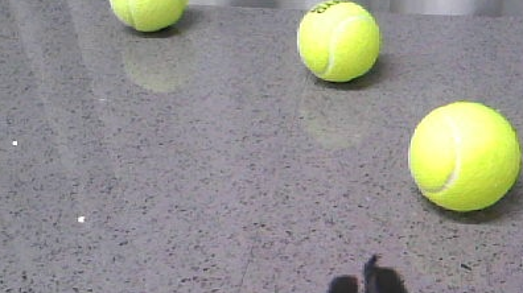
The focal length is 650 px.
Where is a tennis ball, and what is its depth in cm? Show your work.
Location: (465, 155)
Opposite edges: (425, 195), (502, 117)
Apparent size = sqrt((502 - 425)^2 + (195 - 117)^2) = 110 px
Physical size: about 6.5 cm
Depth = focal length * physical size / apparent size = 650 * 6.5 / 110 = 38.4 cm
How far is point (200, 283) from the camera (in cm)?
35.2
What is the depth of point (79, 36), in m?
0.615
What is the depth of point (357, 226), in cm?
39.1
